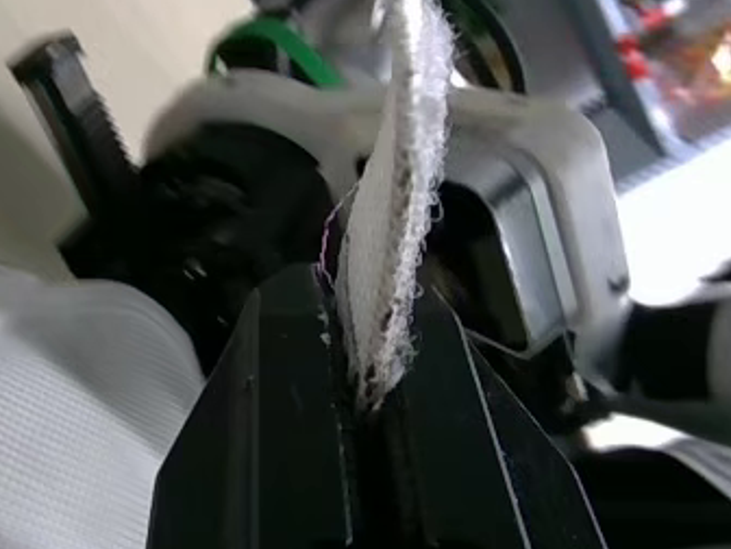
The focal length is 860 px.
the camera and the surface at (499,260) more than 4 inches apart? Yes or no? Yes
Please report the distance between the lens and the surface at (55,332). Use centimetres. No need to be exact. 12 centimetres
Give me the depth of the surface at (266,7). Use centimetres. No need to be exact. 23 centimetres
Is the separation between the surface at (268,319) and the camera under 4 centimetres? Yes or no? No
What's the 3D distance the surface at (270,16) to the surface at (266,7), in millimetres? 10 millimetres
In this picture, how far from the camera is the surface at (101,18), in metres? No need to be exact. 0.36 metres
